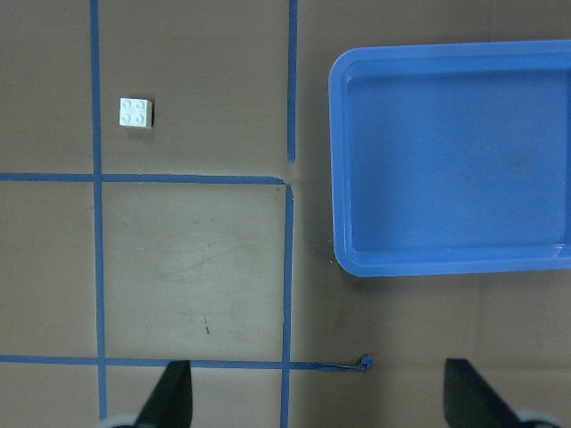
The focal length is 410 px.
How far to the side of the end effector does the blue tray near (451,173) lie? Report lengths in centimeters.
From here, 18.9 centimetres right.
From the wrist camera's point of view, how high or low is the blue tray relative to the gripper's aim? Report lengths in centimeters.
Moving 7.2 centimetres up aligns it.
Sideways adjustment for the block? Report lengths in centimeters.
19.5 centimetres left to line up with the block.
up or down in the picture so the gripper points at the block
The gripper should go up.
